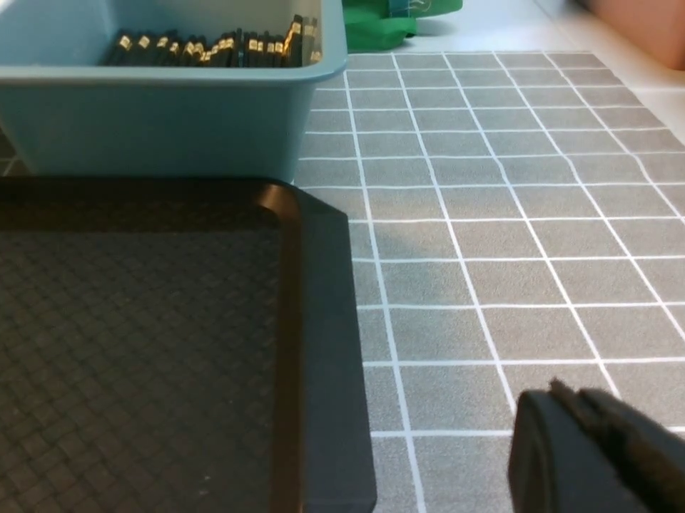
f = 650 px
From the camera, how far is pixel (363, 116)?
Answer:
51.0 centimetres
How long would a straight line from pixel (13, 31) to the grey table seen at (534, 236) be?
Answer:
36.0 centimetres
In three-dimensional space, how far apart are pixel (467, 439) and pixel (315, 306)?
Answer:
8.7 centimetres
What's the distance to pixel (237, 219) from the camera position?
Answer:
38.6 centimetres
nearer the camera? the grey table seen at (534, 236) or pixel (467, 439)
Answer:
pixel (467, 439)
Range to pixel (86, 274)?
Answer:
34.5 centimetres
Can you tell how far pixel (315, 306) is from the camera?
Answer:
29.1 centimetres
